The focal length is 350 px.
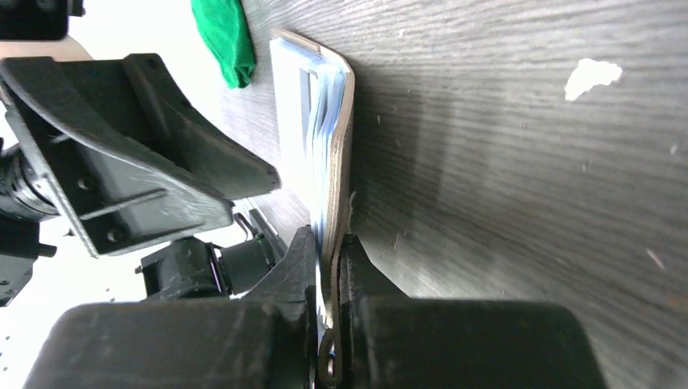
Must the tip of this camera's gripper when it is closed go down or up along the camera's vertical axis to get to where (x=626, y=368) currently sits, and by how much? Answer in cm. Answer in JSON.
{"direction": "down", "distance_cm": 2.0}

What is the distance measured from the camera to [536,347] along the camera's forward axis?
0.103ft

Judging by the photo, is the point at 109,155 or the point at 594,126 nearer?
the point at 594,126

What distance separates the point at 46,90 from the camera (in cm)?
15.7

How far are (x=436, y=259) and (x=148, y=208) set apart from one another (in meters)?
0.139

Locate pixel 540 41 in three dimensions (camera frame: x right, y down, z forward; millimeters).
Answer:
(43, -34, 74)

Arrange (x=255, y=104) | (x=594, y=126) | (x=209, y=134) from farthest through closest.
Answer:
(x=255, y=104) → (x=209, y=134) → (x=594, y=126)

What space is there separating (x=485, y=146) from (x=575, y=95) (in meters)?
0.028

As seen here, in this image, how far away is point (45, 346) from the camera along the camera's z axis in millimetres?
32

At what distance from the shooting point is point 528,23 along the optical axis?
0.075 metres

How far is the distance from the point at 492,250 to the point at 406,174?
0.148ft

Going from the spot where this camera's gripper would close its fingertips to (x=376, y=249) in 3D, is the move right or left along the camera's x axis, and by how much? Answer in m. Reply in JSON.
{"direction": "right", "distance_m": 0.022}

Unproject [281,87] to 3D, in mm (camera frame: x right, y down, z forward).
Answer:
(-39, -76, 238)

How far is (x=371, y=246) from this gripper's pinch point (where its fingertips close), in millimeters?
44

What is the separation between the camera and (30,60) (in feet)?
0.517

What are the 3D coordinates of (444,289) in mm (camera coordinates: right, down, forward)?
(40, 35, 136)

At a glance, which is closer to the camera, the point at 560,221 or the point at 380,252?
the point at 560,221

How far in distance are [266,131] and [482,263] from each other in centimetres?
26.1

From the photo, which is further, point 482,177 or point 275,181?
point 275,181

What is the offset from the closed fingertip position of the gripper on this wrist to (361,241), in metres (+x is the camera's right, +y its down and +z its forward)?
(0.015, 0.006, 0.047)

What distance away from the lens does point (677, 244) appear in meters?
0.063

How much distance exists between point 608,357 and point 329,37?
6.04 inches

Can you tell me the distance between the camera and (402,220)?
149 mm

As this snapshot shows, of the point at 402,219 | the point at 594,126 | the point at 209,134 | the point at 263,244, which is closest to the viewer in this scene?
the point at 594,126

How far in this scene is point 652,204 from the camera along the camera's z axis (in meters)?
0.064

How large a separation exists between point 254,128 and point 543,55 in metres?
0.334

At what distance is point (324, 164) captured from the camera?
0.102m
